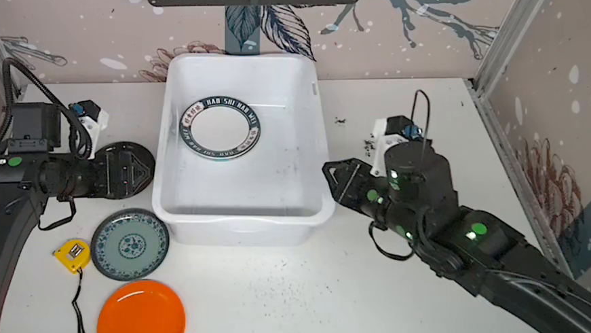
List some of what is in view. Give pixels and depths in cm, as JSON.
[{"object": "orange plastic plate", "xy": [140, 325], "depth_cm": 84.8}]
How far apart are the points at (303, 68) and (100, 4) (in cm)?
47.1
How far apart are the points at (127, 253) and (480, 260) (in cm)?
63.8
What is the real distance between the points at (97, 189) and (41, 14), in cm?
56.9
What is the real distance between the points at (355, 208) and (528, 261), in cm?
22.0
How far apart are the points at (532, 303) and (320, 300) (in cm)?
44.5
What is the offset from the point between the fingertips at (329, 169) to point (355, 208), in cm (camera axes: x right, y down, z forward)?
1.6, 4.7, -9.1
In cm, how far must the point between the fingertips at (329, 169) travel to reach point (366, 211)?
11.0
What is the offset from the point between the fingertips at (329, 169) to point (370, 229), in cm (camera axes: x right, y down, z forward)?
3.3, 7.3, -10.2
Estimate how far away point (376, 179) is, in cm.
67.3
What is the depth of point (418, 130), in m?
0.67
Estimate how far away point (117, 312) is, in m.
0.86
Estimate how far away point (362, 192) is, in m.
0.67
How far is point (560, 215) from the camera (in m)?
0.99
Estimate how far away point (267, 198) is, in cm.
102.3
